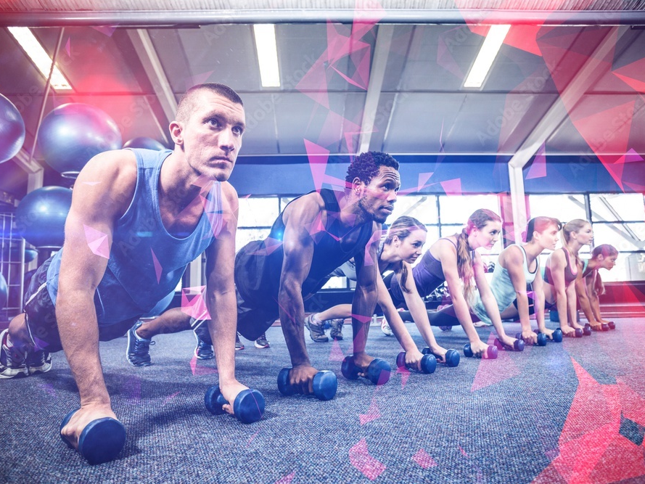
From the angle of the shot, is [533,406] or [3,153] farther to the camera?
[3,153]

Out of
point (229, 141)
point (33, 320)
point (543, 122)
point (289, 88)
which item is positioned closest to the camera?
point (229, 141)

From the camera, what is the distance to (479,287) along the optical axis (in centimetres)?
212

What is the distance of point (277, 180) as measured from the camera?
551cm

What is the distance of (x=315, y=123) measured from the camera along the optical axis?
430 cm

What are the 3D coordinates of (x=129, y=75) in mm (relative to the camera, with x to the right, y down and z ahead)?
(-2036, -1758, 3833)

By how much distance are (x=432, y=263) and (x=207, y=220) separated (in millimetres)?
1738

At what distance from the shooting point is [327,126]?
4.49 meters

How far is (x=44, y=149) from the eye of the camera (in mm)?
2055

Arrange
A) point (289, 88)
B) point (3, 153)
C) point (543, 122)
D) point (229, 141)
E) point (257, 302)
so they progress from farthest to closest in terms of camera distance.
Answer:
point (543, 122) → point (289, 88) → point (3, 153) → point (257, 302) → point (229, 141)

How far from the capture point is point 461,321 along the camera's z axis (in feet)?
6.24

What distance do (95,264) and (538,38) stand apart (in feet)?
16.7

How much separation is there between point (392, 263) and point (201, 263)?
12.5 feet

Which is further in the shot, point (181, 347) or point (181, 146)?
point (181, 347)

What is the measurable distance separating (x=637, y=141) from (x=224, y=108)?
290 inches

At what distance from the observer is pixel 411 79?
4.55m

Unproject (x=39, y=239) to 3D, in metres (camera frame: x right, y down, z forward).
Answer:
(-1.87, -0.01, 2.39)

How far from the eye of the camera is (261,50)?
152 inches

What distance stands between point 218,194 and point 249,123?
3.32 metres

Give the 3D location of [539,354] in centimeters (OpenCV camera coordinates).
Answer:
(107, 56, 181)

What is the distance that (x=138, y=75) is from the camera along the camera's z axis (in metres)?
3.76

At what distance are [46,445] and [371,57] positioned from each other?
4.41m

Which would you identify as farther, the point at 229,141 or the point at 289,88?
the point at 289,88
